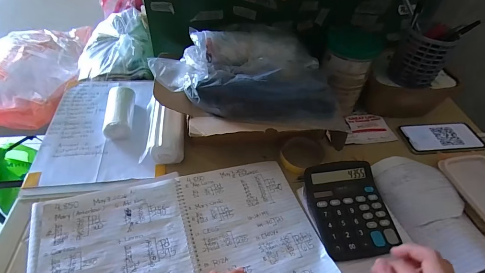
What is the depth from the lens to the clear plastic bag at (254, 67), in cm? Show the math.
Edge pixels: (151, 73), (322, 74)
True size across the line of sight ≈ 30.1 cm
Size in the image = √((322 − 151)² + (74 − 73)²) = 171 px
Focal length ≈ 290 px
Distance = focal length × true size ÷ size in the image = 290 × 30.1 ÷ 171 = 51.0 cm
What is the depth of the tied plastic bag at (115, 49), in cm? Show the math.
Edge pixels: (80, 55), (153, 55)
True size across the line of sight ≈ 19.7 cm
Size in the image = 153 − 80 = 73 px
Distance = focal length × true size ÷ size in the image = 290 × 19.7 ÷ 73 = 78.3 cm
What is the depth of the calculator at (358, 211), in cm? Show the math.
Edge pixels: (327, 163), (367, 258)
True size across the line of sight ≈ 16.0 cm
Size in the image = √((367 − 327)² + (258 − 163)²) = 103 px
Distance = focal length × true size ÷ size in the image = 290 × 16.0 ÷ 103 = 45.0 cm
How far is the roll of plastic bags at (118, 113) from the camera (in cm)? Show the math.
Edge pixels: (124, 86), (114, 140)
True size across the line of sight ≈ 10.5 cm
Size in the image = √((124 − 114)² + (140 − 86)²) = 55 px
Distance = focal length × true size ÷ size in the image = 290 × 10.5 ÷ 55 = 55.4 cm
